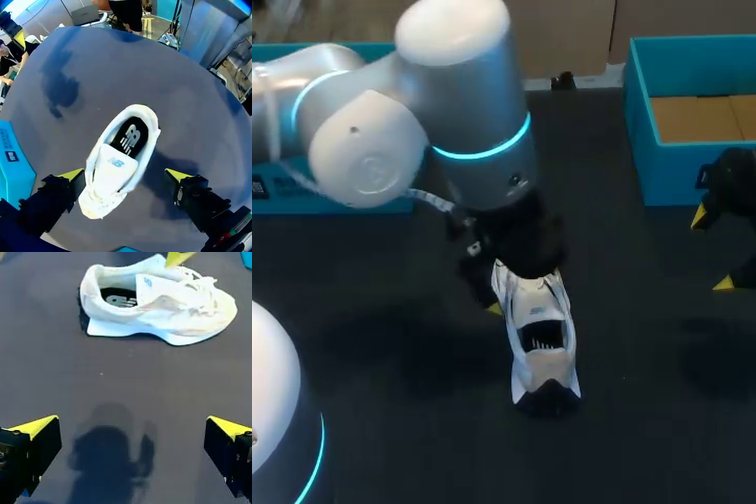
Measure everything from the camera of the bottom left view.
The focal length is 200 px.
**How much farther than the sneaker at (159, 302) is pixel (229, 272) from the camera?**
Something like 14.6 cm.

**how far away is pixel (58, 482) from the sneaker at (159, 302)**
I'd say 32.9 cm.

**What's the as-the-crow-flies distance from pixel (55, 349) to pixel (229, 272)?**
Around 44.0 cm, point to point.

